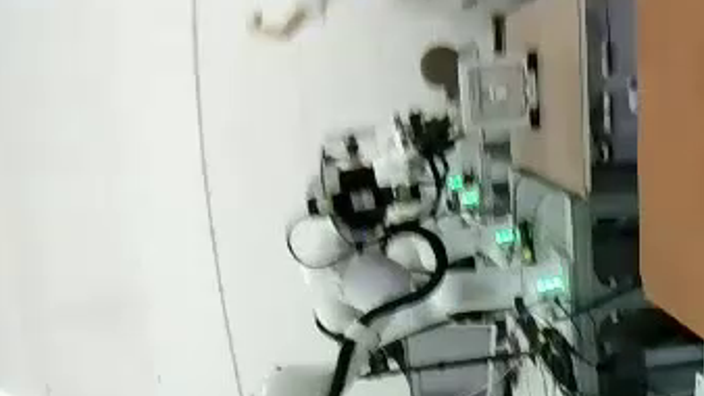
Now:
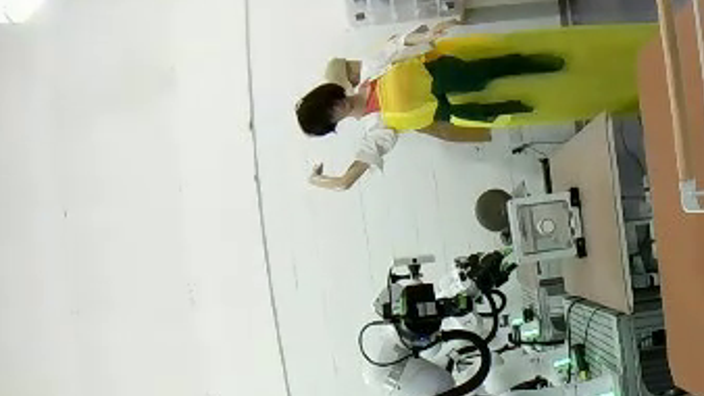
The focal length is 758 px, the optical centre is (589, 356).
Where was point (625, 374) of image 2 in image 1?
[576, 261]
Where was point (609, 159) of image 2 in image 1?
[578, 30]
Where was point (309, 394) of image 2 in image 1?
[236, 255]
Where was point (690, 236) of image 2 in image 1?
[685, 136]
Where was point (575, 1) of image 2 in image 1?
out of view
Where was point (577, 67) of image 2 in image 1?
out of view
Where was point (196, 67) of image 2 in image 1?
out of view
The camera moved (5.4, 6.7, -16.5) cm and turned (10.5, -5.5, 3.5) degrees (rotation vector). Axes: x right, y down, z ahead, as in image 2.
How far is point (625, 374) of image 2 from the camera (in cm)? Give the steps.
Same point in image 1: (576, 261)
Lens distortion: small
Corrected for the turn = (576, 261) rotated by (-10.5, 5.5, -3.5) degrees = (647, 399)
Disparity in y = 399 - 374 = 25 px
Pixels from centre = 399 - 356 = 43 px
Depth = (focal length × move down - pixels from centre × move ahead) / disparity = (758 × 6.7 - 43 × (-16.5)) / 25 = (5078.6 - (-709.5)) / 25 = 5788.1 / 25 = 231.5 cm
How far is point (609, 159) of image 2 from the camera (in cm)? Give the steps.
Same point in image 1: (578, 30)
Lens distortion: too large to triangulate
Depth ≈ 228.3 cm
